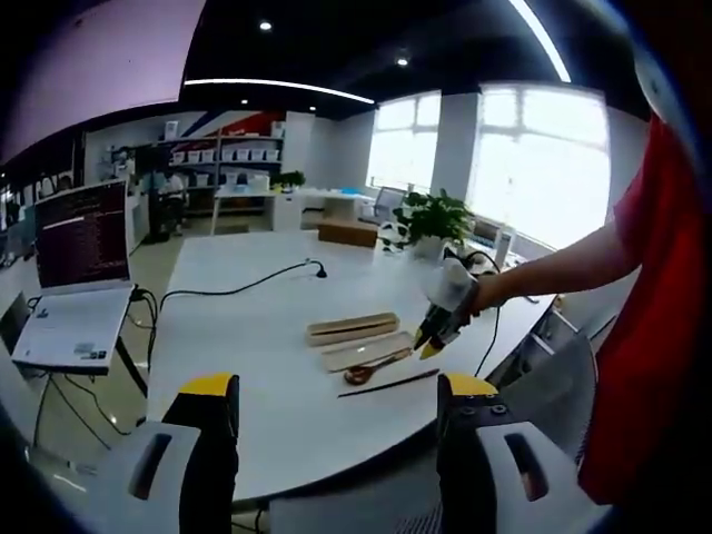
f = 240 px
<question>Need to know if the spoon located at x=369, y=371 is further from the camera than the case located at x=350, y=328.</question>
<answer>No.</answer>
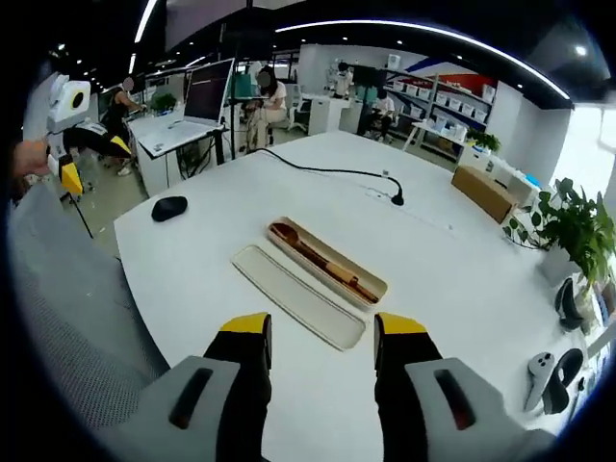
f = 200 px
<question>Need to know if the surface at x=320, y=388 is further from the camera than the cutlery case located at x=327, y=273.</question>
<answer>No.</answer>
